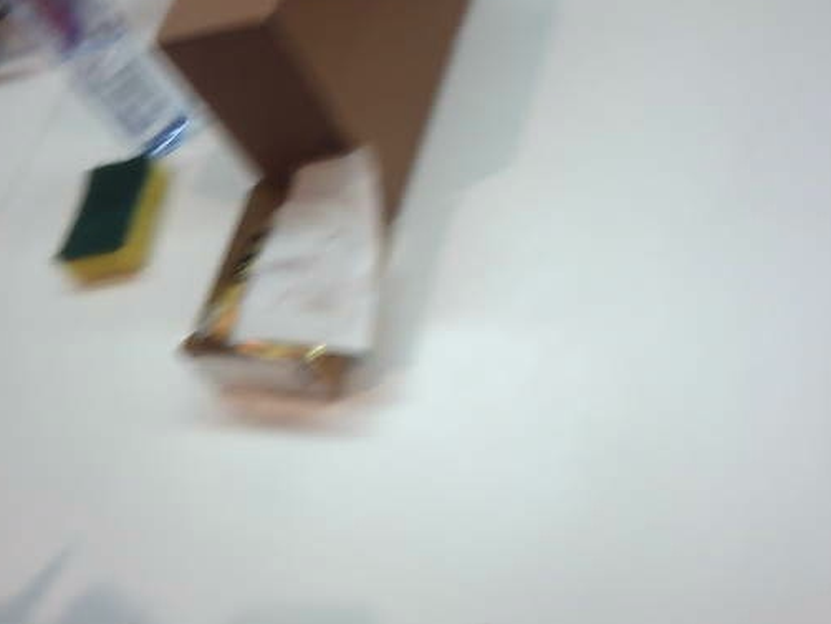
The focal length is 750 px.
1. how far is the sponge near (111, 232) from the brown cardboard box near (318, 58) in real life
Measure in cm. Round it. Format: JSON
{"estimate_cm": 27}
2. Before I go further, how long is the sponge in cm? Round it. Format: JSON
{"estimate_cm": 12}
